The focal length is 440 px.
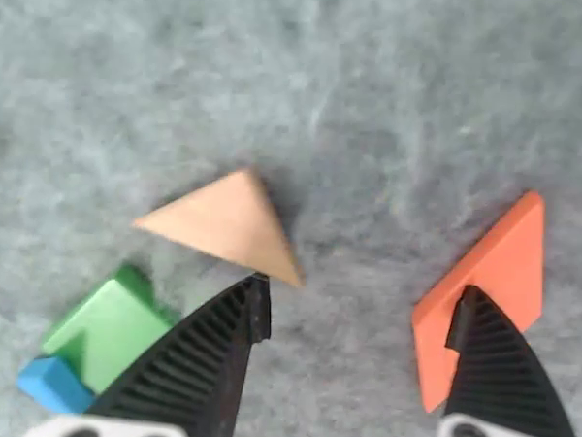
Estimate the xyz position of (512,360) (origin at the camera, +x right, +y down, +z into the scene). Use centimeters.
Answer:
(4.6, 2.9, 9.2)

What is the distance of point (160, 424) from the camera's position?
7.7 centimetres

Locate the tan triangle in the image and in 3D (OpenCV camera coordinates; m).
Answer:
(225, 223), at (-0.016, 0.001, 0.108)

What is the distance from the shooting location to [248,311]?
4.36 inches

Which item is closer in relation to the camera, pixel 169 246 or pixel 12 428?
pixel 169 246

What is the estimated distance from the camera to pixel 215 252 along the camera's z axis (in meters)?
0.112

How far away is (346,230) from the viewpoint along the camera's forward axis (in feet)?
0.375

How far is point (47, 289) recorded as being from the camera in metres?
0.128

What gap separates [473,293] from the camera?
0.112 meters

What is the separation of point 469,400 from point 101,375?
10.4 centimetres

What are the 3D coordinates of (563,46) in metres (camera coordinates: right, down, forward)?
(0.057, -0.036, 0.092)

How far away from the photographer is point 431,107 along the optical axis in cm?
9.9

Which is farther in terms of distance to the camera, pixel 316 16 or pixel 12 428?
pixel 12 428

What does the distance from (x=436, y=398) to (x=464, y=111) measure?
8.8cm

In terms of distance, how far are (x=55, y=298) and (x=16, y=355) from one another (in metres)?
0.029

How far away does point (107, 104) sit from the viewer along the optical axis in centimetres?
10.2
